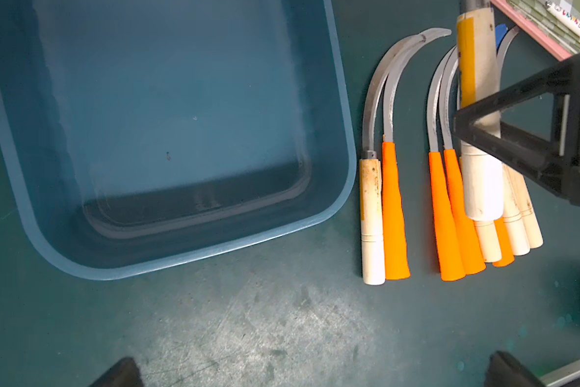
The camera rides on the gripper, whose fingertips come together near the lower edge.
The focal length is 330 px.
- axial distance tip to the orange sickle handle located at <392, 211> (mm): 260
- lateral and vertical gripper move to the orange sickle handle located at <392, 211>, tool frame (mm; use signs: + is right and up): 100, -91
